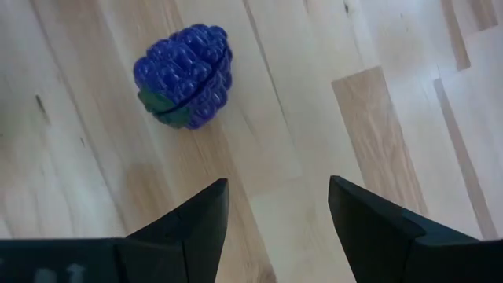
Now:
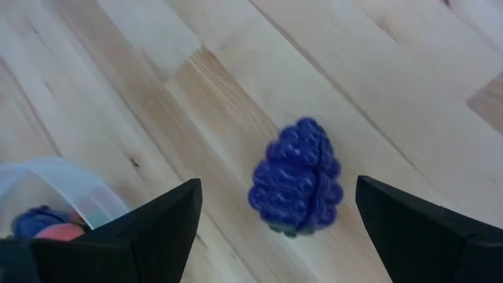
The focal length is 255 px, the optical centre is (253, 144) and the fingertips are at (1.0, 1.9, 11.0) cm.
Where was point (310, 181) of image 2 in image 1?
[206, 71]
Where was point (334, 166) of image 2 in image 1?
[228, 77]
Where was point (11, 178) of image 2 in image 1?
out of view
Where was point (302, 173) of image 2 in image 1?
[201, 61]
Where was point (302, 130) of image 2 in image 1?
[213, 33]
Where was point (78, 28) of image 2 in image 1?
out of view
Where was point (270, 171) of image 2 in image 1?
[170, 47]
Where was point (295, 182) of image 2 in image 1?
[191, 66]
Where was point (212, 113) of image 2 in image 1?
out of view
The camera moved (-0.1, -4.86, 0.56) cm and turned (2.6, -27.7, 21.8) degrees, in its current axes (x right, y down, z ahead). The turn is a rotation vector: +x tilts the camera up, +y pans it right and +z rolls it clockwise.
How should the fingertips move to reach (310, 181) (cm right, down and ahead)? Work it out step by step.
In image 1: (206, 71)
Lens distortion: small
With the camera's turn undone = (206, 71) rotated by (-2.6, 27.7, -21.8) degrees = (307, 82)
Shift in y = 82 - 181 = -99 px
Pixels from centre = 82 - 144 = -62 px
Depth = (focal length * move down - pixels from centre * move ahead) / shift = (255 * (-4.86) - (-62) * 0.56) / (-99) = (-1239.3 - (-34.72)) / (-99) = -1204.58 / (-99) = 12.2 cm
Right of the camera = (x - centre x) * depth / focal length = (310 - 253) * 12.2 / 255 = 2.7 cm
Down from the camera = (y - centre y) * depth / focal length = (181 - 144) * 12.2 / 255 = 1.8 cm
From the fingertips = (right, down, depth) - fingertips = (2.7, 1.8, 12.2) - (1.0, 1.9, 11.0) = (1.7, -0.1, 1.2) cm
Would closing now pinch that exact spot? maybe
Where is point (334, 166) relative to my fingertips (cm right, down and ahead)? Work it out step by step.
In image 1: (228, 77)
Lens distortion: small
With the camera's turn undone = (228, 77) rotated by (-2.6, 27.7, -21.8) degrees = (330, 77)
Shift in y = 77 - 166 = -89 px
Pixels from centre = 77 - 144 = -67 px
Depth = (focal length * move down - pixels from centre * move ahead) / shift = (255 * (-4.86) - (-67) * 0.56) / (-89) = (-1239.3 - (-37.52)) / (-89) = -1201.78 / (-89) = 13.5 cm
Right of the camera = (x - centre x) * depth / focal length = (334 - 253) * 13.5 / 255 = 4.3 cm
Down from the camera = (y - centre y) * depth / focal length = (166 - 144) * 13.5 / 255 = 1.2 cm
From the fingertips = (right, down, depth) - fingertips = (4.3, 1.2, 13.5) - (1.0, 1.9, 11.0) = (3.3, -0.7, 2.5) cm
Would closing now pinch that exact spot? no
